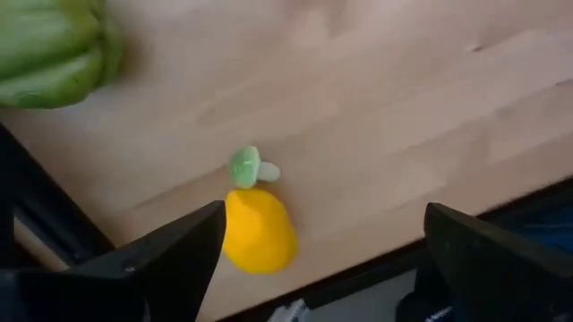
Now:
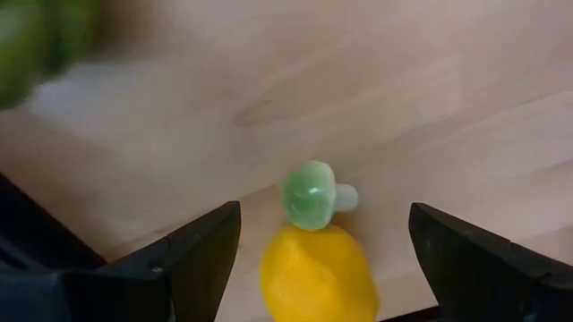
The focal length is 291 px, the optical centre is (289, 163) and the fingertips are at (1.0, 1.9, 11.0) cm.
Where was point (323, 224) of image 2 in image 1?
[254, 183]
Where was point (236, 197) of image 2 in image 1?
[198, 174]
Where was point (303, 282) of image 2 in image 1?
[242, 219]
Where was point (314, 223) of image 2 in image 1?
[248, 181]
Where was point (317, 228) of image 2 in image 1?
[248, 187]
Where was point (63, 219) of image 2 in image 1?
[69, 192]
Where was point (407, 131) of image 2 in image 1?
[309, 125]
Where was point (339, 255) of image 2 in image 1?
[265, 206]
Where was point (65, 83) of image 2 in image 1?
[89, 102]
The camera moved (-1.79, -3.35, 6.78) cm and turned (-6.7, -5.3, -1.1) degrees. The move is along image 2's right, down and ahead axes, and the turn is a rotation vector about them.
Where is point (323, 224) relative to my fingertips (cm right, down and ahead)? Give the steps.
Same point in image 1: (254, 183)
Lens distortion: small
Corrected for the turn = (254, 183) rotated by (6.7, 5.3, 1.1) degrees = (281, 148)
Parallax in y = 148 − 224 = -76 px
Pixels from centre = 148 − 163 = -15 px
Depth = (focal length × move down − pixels from centre × move ahead) ÷ parallax = (291 × (-3.35) − (-15) × 6.78) ÷ (-76) = (-974.85 − (-101.7)) ÷ (-76) = -873.15 ÷ (-76) = 11.5 cm
Right of the camera = (x − centre x) × depth ÷ focal length = (323 − 289) × 11.5 ÷ 291 = 1.3 cm
Down from the camera = (y − centre y) × depth ÷ focal length = (224 − 163) × 11.5 ÷ 291 = 2.4 cm
Offset = (right, down, depth) − fingertips = (1.3, 2.4, 11.5) − (1.0, 1.9, 11.0) = (0.3, 0.5, 0.5) cm
Between the fingers? yes
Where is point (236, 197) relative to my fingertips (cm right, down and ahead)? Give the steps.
Same point in image 1: (198, 174)
Lens distortion: small
Corrected for the turn = (198, 174) rotated by (6.7, 5.3, 1.1) degrees = (227, 139)
Parallax in y = 139 − 197 = -58 px
Pixels from centre = 139 − 163 = -24 px
Depth = (focal length × move down − pixels from centre × move ahead) ÷ parallax = (291 × (-3.35) − (-24) × 6.78) ÷ (-58) = (-974.85 − (-162.72)) ÷ (-58) = -812.13 ÷ (-58) = 14.0 cm
Right of the camera = (x − centre x) × depth ÷ focal length = (236 − 289) × 14.0 ÷ 291 = -2.5 cm
Down from the camera = (y − centre y) × depth ÷ focal length = (197 − 163) × 14.0 ÷ 291 = 1.6 cm
Offset = (right, down, depth) − fingertips = (-2.5, 1.6, 14.0) − (1.0, 1.9, 11.0) = (-3.5, -0.3, 3.0) cm
Between the fingers? no
